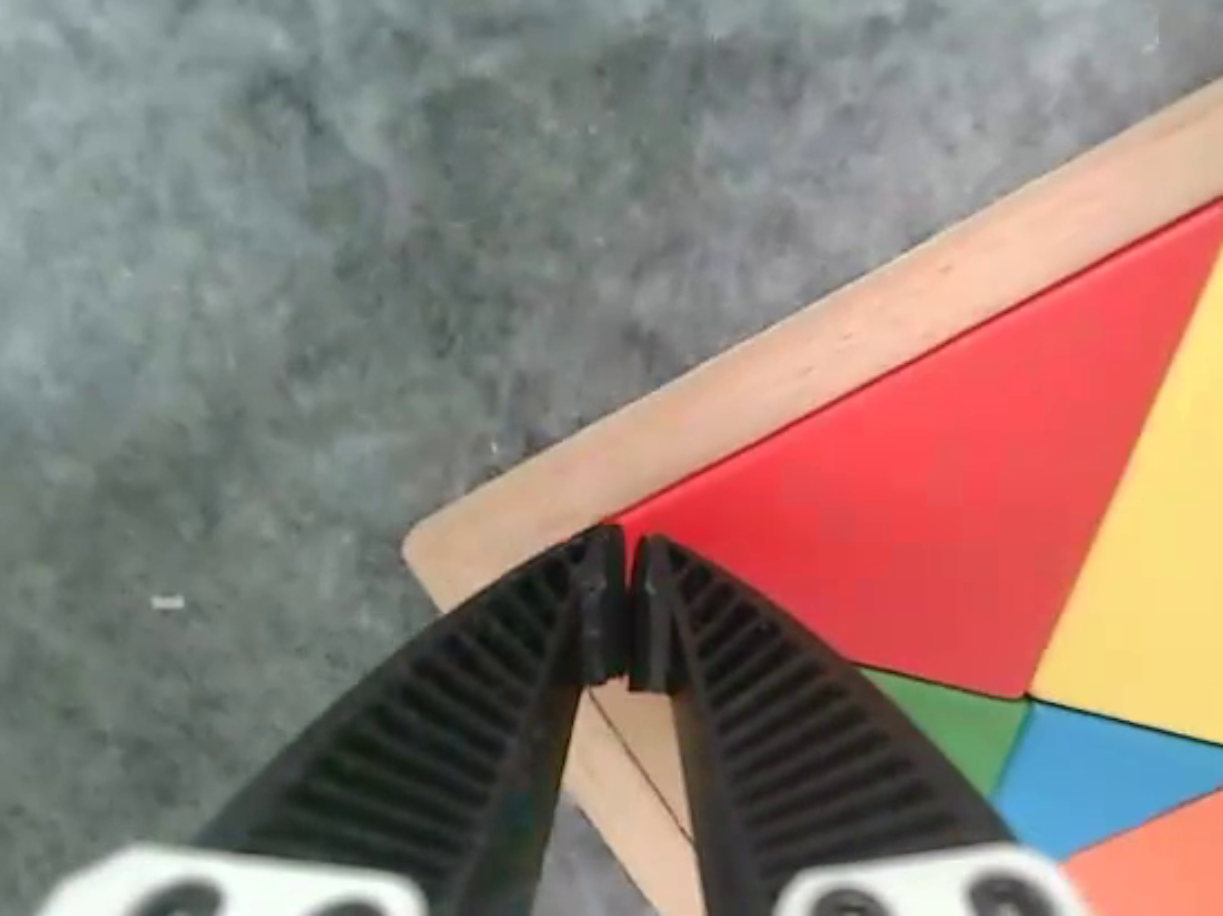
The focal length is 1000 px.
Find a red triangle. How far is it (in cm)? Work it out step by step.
Pixel: (917, 521)
Endpoints: (922, 357), (1056, 613)
Size in pixels = √((1056 − 922)² + (613 − 357)²) = 289 px
True size ≈ 4.1 cm
Depth = focal length × true size / size in pixels = 1000 × 4.1 / 289 = 14.2 cm
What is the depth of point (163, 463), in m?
0.136
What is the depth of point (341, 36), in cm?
12.1
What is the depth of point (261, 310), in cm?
13.0
